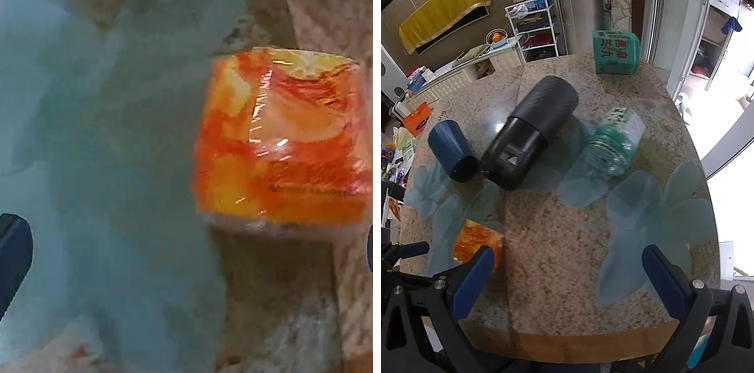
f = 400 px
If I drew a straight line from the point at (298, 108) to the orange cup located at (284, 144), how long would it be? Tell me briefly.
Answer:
Just about 13 mm.
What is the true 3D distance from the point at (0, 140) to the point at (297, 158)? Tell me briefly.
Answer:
About 127 mm.
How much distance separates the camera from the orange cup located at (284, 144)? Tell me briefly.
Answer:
It's roughly 119 mm from the lens.
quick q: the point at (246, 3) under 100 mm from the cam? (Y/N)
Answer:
N
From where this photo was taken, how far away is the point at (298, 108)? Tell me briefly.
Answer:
121 mm from the camera.
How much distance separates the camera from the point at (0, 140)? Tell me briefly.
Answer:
Looks like 167 mm.
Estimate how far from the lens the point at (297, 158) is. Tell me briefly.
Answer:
The camera is 118 mm from the point at (297, 158).
